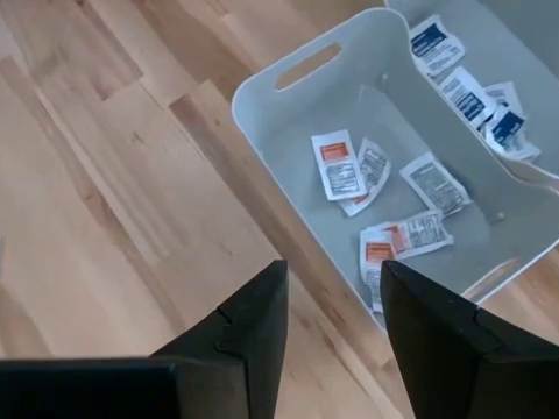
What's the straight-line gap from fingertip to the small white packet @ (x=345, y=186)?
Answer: 19.7 centimeters
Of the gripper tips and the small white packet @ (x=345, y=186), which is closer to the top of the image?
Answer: the small white packet @ (x=345, y=186)
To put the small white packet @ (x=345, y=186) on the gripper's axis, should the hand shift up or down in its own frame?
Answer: down
